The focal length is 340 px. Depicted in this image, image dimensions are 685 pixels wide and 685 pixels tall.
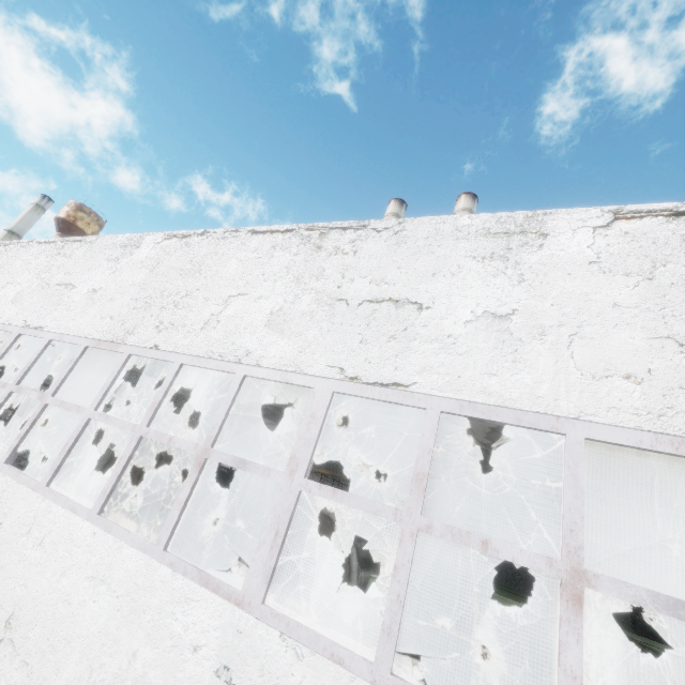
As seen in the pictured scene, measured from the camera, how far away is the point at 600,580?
8.58 feet

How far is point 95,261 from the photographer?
8.12 meters

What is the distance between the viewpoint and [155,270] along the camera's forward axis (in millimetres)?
7016

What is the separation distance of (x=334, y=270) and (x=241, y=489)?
48.6 ft

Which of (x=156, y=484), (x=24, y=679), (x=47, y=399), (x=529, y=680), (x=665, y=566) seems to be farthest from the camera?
(x=665, y=566)

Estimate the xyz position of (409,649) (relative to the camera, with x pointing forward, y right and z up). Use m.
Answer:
(12.59, 2.46, -11.27)

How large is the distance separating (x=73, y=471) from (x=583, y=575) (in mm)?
21810

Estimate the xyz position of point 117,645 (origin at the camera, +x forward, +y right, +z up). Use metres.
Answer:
(3.53, -2.32, -3.13)

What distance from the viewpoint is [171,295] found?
6.36m

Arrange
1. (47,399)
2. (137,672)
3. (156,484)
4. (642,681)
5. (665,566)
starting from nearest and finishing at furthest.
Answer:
(137,672) → (47,399) → (642,681) → (156,484) → (665,566)

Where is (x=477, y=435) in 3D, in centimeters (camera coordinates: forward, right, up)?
(1055, 417, -285)

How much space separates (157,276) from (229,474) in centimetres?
1168

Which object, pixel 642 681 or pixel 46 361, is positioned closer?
pixel 642 681

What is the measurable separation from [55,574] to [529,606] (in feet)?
33.3

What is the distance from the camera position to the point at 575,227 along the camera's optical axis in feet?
13.8

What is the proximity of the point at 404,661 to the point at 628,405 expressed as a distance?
12.8 m

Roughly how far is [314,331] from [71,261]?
7.67 metres

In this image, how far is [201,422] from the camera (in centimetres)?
2444

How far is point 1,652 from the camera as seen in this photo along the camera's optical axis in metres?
3.92

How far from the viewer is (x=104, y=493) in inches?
182

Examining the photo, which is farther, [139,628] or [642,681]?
[642,681]

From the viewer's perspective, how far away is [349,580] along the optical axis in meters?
8.80

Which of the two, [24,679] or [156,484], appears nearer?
[24,679]
